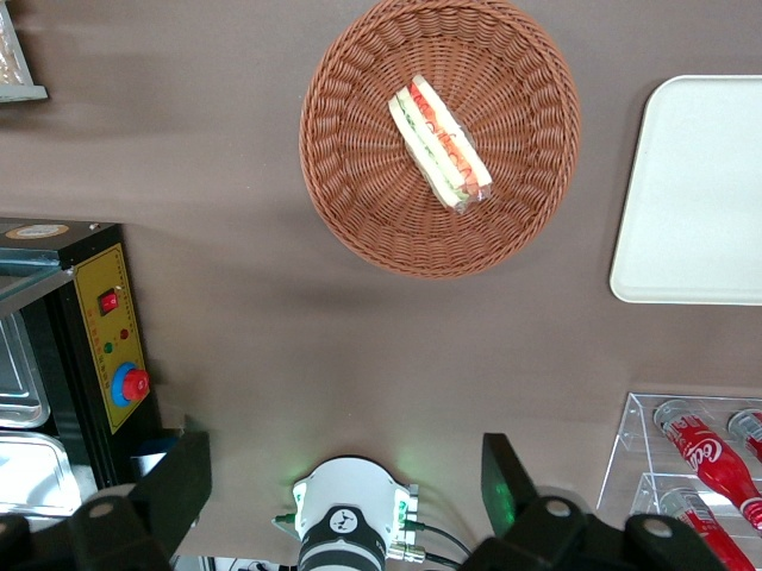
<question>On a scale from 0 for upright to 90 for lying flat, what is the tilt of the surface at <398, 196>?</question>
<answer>~89°.</answer>
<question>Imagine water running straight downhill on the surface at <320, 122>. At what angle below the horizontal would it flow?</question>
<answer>~62°.</answer>
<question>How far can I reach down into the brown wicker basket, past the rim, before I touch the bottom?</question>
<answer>~2 in.</answer>
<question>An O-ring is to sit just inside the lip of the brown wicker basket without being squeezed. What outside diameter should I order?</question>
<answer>~11 in.</answer>
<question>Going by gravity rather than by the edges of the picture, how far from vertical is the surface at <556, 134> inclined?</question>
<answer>~25°.</answer>
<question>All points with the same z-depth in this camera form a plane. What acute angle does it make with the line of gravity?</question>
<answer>~67°.</answer>
